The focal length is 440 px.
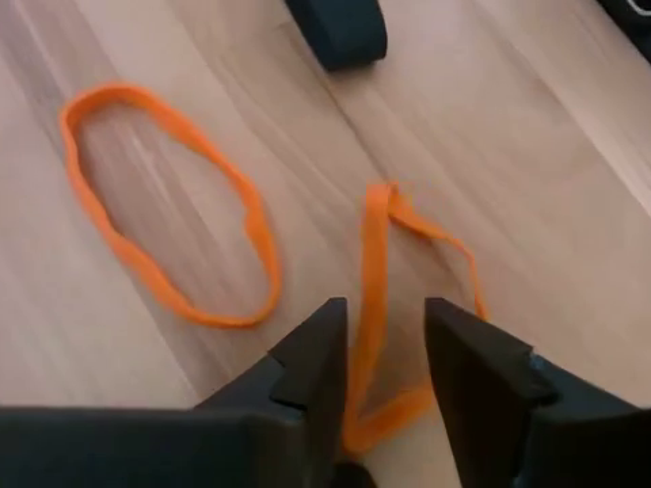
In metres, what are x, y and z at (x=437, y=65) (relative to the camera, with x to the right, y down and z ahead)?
(0.036, -0.057, 0.139)

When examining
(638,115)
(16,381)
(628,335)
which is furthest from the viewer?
(638,115)

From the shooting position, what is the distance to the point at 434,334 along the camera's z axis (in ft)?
0.33

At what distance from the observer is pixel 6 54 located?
0.402ft

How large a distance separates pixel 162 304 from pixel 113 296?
1.2 centimetres

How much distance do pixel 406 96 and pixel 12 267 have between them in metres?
0.12

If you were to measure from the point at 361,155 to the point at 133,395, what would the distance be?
0.279ft

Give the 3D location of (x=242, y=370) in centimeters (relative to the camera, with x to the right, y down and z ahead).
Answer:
(-2.0, 3.1, 10.7)

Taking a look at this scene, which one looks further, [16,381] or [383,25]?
[383,25]

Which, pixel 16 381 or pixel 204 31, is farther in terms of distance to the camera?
pixel 204 31

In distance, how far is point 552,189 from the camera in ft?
0.43

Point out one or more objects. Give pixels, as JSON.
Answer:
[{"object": "orange band", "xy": [377, 338]}]

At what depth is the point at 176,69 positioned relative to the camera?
0.418 ft

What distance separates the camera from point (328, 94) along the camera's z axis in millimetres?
131

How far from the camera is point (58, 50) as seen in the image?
125 mm

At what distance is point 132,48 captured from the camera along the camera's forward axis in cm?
12.8

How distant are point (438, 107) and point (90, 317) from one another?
113 millimetres

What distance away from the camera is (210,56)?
5.11 inches
